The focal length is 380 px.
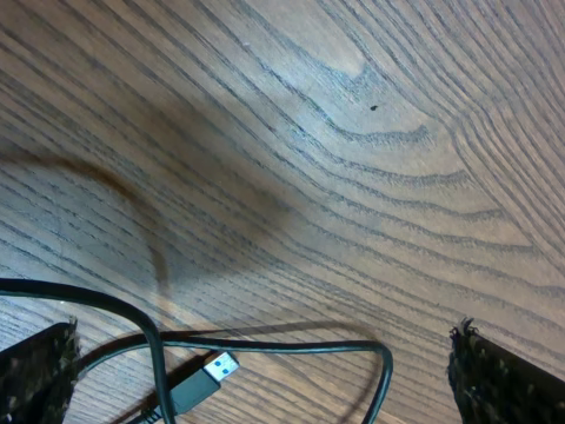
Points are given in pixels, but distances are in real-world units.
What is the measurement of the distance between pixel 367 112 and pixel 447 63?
0.037m

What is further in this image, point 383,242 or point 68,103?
point 383,242

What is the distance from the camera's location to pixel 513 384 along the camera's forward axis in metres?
0.073

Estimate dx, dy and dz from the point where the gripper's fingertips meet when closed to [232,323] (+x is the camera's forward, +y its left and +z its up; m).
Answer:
(0.074, 0.018, -0.016)

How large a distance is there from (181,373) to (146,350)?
2.1 cm

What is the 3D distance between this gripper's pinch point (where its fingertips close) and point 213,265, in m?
0.068

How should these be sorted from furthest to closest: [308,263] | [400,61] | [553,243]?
[553,243], [308,263], [400,61]

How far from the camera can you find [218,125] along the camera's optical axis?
0.452 feet

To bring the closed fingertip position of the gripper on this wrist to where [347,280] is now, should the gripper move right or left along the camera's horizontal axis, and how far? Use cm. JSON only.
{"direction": "right", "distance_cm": 3.4}

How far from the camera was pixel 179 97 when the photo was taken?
0.131m

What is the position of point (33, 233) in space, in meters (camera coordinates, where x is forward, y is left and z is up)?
(0.136, 0.091, -0.008)

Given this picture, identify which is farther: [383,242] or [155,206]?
[383,242]

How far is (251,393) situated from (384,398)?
0.244 ft

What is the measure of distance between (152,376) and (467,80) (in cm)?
18.4

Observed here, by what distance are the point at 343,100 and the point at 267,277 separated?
0.079m

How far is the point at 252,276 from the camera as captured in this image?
163 millimetres

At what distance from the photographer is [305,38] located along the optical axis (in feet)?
0.441

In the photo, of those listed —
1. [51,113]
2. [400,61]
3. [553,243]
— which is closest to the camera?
[51,113]

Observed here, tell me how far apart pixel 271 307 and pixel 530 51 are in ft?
0.498

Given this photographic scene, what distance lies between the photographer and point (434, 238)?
179 mm

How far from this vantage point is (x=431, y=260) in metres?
0.184

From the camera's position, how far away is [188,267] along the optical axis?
15.5 cm

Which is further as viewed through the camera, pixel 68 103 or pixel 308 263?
pixel 308 263

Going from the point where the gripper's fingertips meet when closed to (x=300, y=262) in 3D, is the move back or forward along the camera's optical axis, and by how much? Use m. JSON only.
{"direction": "forward", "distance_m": 0.071}

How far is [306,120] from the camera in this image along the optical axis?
14.5 centimetres

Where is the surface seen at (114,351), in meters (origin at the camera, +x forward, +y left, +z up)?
(0.160, 0.072, -0.059)

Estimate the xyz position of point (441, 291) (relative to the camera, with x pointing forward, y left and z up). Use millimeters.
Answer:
(192, -79, -39)
